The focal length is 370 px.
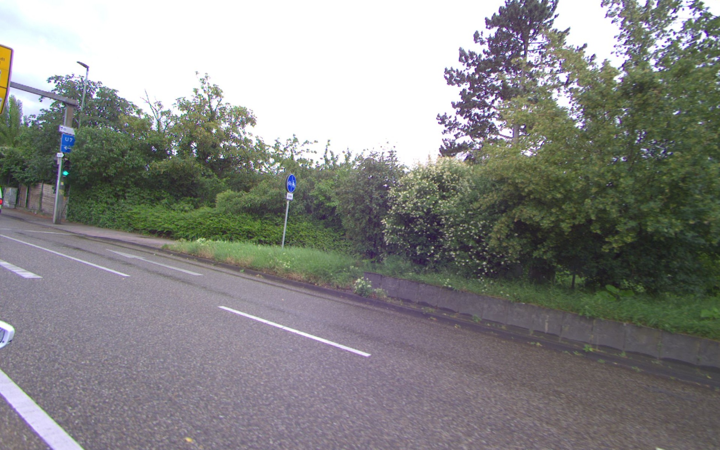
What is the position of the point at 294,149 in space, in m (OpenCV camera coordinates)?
(-3.64, -4.53, 20.23)

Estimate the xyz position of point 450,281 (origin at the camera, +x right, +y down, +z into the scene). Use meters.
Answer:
(2.00, 1.01, 8.28)

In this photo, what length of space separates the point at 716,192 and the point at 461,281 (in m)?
4.87

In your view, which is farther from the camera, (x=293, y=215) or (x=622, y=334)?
(x=293, y=215)

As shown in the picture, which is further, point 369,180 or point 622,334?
point 369,180

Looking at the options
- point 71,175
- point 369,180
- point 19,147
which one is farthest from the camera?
point 19,147

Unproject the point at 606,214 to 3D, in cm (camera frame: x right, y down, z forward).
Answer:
(435, -36, 658)

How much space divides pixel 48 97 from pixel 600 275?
2404 centimetres

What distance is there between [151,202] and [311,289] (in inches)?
599

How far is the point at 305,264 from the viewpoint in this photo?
10.4 meters

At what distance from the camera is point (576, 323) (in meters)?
7.04

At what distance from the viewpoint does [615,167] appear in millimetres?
6351

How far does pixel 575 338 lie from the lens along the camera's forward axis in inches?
276

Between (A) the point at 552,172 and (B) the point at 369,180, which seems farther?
(B) the point at 369,180

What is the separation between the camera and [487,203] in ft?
25.2

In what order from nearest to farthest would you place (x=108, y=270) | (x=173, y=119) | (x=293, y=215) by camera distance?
(x=108, y=270)
(x=293, y=215)
(x=173, y=119)

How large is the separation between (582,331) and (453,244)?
307cm

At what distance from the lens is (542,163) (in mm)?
7165

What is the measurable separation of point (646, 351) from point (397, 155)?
725 cm

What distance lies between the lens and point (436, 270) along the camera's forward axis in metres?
9.90

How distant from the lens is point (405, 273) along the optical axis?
9256 millimetres

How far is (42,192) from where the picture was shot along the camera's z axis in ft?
78.9

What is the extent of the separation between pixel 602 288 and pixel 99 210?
884 inches
